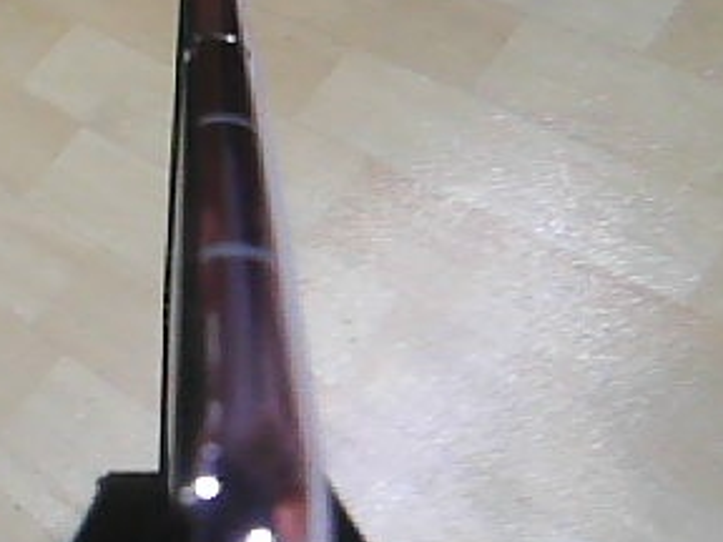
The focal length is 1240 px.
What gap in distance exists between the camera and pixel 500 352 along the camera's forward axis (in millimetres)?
1246

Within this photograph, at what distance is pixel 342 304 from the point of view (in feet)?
4.276

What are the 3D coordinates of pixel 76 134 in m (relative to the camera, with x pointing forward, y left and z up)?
(1.486, 0.345, 0.167)

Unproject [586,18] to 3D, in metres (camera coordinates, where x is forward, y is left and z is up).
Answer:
(1.427, -0.248, 0.282)

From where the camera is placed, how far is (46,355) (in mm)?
1337

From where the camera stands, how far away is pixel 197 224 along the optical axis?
0.117 m

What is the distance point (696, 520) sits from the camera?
1.136 m

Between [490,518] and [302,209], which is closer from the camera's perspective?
[490,518]

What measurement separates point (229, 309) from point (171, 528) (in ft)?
0.073

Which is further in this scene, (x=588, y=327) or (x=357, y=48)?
(x=357, y=48)

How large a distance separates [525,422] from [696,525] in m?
0.171

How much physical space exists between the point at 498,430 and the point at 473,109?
37.9cm

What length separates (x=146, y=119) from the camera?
147.7cm

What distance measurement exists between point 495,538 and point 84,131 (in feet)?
2.290

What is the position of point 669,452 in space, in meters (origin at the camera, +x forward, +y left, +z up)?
(1.169, -0.274, -0.164)

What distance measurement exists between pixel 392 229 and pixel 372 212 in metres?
0.032

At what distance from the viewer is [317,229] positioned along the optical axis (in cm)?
135.6

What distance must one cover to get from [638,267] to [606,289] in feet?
0.129

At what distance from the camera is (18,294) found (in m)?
1.383

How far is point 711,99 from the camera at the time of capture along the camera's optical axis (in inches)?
53.01
